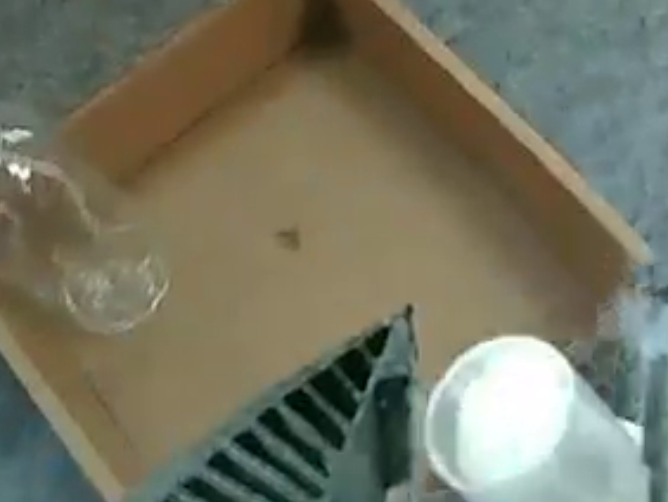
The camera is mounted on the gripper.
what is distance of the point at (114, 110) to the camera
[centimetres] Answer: 34.3 centimetres
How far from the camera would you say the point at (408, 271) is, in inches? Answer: 13.3 inches
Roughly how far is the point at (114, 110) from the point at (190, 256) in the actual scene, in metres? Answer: 0.053 metres
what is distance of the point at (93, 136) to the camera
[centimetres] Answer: 34.7 centimetres
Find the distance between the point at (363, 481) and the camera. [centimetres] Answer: 11.6 centimetres
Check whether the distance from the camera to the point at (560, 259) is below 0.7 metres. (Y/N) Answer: Y
